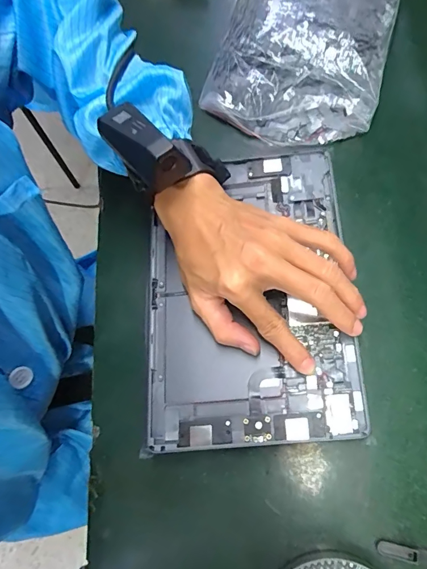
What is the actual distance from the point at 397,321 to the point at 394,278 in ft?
0.132

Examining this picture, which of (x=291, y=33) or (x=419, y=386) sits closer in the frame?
(x=419, y=386)

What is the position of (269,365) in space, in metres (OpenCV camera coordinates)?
(0.047, 0.067, 0.295)

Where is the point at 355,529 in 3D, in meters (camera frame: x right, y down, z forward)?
(0.107, 0.184, 0.258)

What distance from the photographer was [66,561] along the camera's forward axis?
100.3cm

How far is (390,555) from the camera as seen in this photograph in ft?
0.805

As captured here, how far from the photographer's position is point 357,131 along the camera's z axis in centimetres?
38.3

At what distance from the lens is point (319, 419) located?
269mm

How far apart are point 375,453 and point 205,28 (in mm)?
524

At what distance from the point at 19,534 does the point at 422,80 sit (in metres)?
0.696

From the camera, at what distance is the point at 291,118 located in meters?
0.406

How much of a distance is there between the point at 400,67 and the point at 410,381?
356 mm

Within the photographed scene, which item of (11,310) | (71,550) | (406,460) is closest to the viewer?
(406,460)

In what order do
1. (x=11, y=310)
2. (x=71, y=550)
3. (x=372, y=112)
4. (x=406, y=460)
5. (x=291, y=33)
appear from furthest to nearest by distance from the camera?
(x=71, y=550), (x=291, y=33), (x=372, y=112), (x=11, y=310), (x=406, y=460)

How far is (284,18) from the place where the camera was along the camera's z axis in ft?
1.391

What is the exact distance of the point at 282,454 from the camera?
0.289 meters

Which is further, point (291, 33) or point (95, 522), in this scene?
point (291, 33)

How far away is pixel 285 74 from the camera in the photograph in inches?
15.87

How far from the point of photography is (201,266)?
28.7cm

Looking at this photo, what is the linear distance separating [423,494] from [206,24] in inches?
22.27

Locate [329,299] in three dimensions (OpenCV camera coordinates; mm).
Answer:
(83, 12, 257)

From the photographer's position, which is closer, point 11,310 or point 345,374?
point 345,374

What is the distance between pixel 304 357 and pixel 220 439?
89 mm
